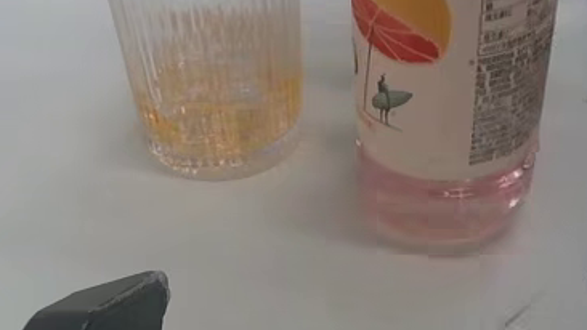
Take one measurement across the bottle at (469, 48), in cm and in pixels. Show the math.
Actual size ~ 5.6 cm
Edges: (355, 48), (549, 48)
Size in the image = 549 - 355 = 194 px
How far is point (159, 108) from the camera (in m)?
0.238
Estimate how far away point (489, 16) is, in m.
0.168
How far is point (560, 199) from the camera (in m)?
0.249
